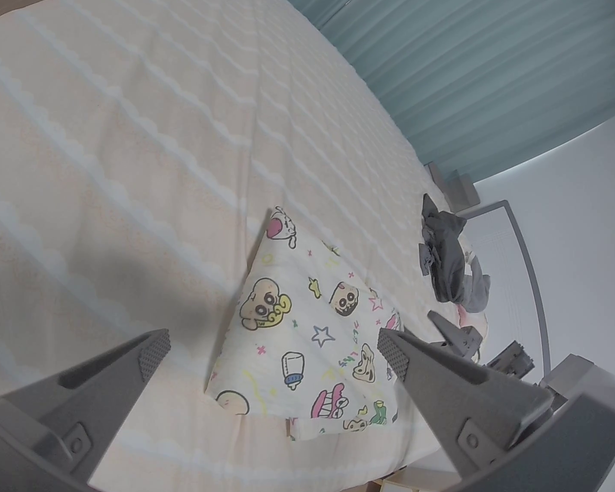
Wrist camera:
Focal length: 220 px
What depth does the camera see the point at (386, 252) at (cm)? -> Depth: 48.6 centimetres.
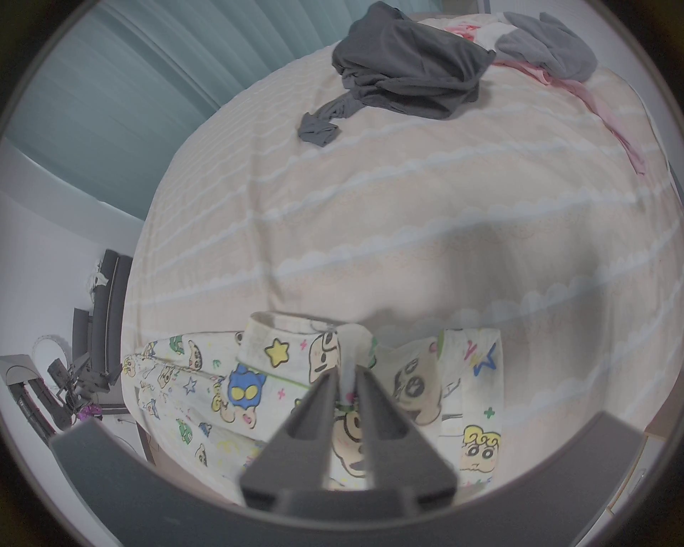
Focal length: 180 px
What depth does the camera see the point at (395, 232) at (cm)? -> Depth: 15.3 centimetres.
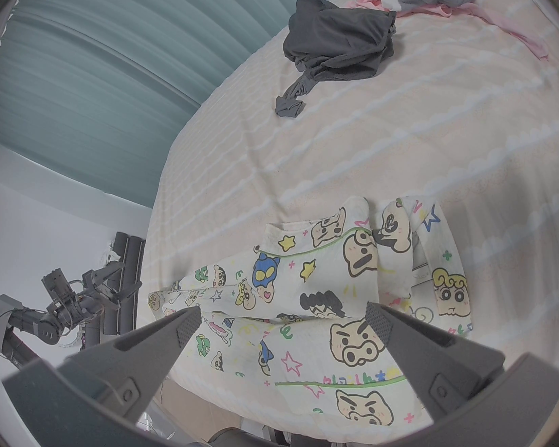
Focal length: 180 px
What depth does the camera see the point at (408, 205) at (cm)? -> Depth: 13.0 centimetres.
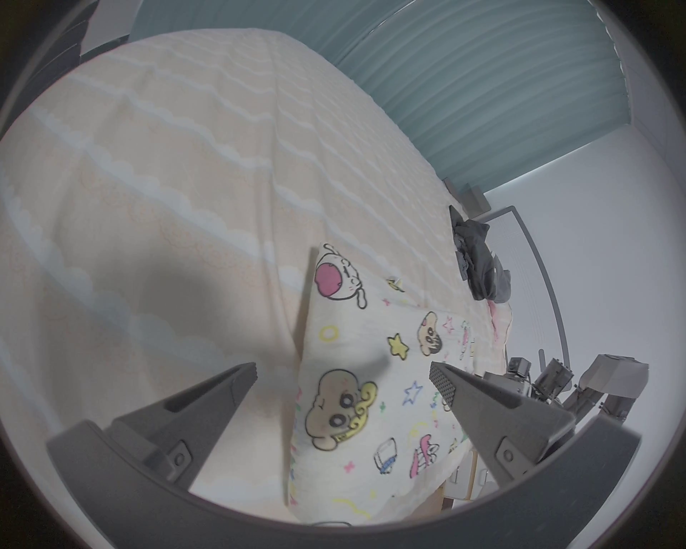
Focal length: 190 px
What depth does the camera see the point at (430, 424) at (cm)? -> Depth: 13.4 centimetres.
